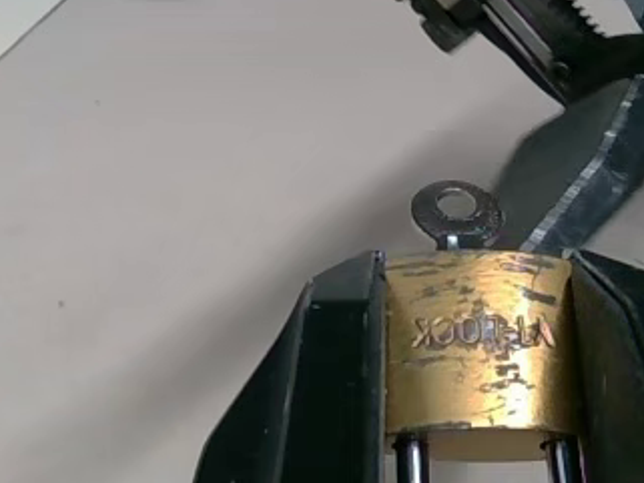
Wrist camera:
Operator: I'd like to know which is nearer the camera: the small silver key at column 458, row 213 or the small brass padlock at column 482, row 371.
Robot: small brass padlock
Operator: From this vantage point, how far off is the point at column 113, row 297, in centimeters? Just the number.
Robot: 27.9
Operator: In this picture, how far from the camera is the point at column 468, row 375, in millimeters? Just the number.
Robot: 81
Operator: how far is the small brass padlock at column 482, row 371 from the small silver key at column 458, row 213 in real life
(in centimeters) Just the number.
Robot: 3.2
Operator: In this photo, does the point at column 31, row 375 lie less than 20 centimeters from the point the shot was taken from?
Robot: no
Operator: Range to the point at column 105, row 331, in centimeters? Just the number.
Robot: 26.5
